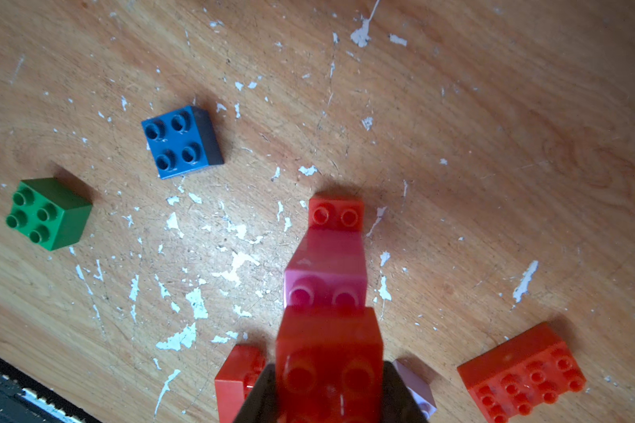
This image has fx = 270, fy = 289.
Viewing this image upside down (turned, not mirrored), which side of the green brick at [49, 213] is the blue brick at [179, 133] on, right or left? Left
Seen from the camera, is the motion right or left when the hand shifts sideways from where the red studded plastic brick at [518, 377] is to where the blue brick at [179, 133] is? Left
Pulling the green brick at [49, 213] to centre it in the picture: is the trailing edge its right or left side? Left
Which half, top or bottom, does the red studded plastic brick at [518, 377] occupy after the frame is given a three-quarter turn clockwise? Top
